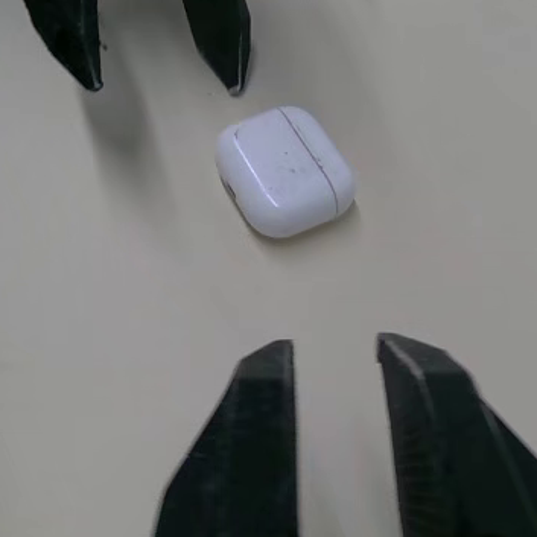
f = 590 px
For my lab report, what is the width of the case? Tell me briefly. 4.4 cm
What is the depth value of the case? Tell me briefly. Looks like 21.5 cm.
